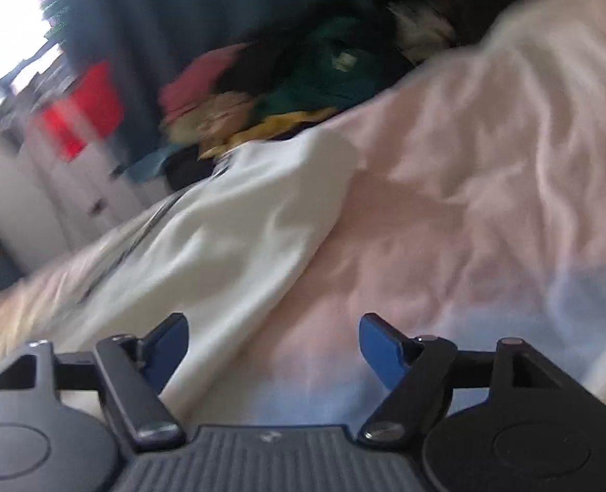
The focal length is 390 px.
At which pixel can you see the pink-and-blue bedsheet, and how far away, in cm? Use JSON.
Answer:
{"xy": [475, 197], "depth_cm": 29.9}

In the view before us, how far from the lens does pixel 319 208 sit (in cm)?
33.2

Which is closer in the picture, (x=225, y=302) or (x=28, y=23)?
(x=225, y=302)

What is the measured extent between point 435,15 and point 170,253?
4.061 ft

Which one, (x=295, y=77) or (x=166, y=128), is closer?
(x=295, y=77)

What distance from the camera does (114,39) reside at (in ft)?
3.57

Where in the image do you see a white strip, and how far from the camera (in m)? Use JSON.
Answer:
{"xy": [246, 244], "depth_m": 0.345}

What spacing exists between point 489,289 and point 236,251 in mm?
213

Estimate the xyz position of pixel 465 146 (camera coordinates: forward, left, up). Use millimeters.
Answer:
(330, -152, 90)

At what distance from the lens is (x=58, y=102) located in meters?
0.88

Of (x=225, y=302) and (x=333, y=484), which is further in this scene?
(x=225, y=302)

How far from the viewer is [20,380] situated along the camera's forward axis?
0.225 ft

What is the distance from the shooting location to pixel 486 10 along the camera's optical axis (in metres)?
0.73

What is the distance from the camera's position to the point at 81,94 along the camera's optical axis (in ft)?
2.93

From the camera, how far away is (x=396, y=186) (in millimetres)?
336

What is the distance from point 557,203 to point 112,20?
4.525ft

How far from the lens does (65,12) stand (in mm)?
978

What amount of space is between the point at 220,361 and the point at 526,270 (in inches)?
8.99

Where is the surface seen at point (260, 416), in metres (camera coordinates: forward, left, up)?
(0.237, 0.026, -0.112)
